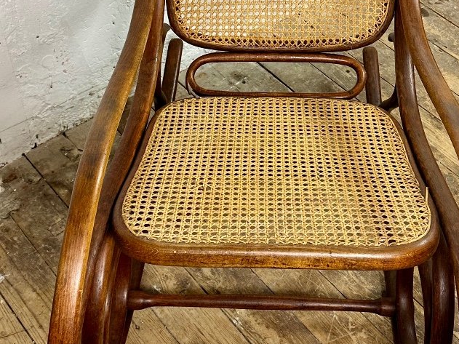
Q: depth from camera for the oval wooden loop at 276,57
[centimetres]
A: 196.0 cm
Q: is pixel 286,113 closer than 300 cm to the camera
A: Yep
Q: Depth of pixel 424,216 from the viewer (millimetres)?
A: 1657 mm
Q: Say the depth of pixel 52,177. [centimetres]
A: 218.4 cm
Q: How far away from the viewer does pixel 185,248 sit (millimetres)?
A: 1602 mm
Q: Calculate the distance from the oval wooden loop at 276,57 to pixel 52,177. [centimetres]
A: 52.0 cm
